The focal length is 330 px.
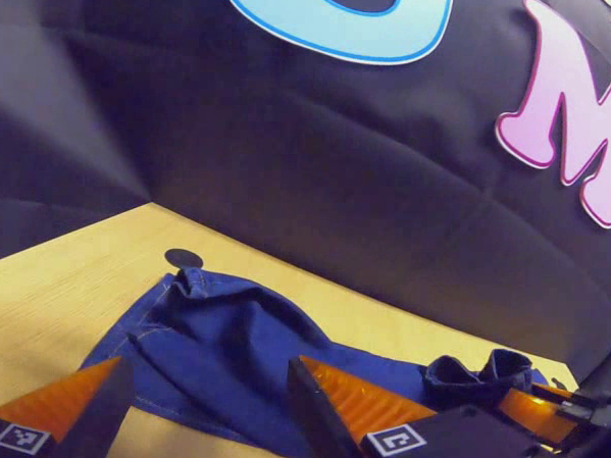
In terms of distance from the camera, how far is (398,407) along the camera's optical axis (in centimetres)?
10.4

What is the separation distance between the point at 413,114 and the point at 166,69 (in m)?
0.341

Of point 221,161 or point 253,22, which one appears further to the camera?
point 221,161

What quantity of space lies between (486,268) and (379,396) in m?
0.445

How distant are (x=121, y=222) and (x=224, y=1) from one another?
0.394 meters

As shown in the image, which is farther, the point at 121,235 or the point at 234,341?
the point at 121,235

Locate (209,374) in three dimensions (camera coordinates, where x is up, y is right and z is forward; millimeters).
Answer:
(-145, -74, 249)

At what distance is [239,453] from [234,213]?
1.277 feet

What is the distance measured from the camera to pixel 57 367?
0.629ft

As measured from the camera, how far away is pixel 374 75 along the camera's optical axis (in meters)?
0.356

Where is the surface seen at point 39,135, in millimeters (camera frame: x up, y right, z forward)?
(174, -412, 370)

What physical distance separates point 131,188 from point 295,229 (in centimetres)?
29.0

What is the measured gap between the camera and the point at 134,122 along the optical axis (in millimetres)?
429

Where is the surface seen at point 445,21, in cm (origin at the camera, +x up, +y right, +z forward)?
(28.0, 20.2, 30.6)

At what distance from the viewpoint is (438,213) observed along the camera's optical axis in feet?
1.447

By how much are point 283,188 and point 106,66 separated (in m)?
0.351

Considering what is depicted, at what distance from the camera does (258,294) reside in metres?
0.282

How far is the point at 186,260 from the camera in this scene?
414mm

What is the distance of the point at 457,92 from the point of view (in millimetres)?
350

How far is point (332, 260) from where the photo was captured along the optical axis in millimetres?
520
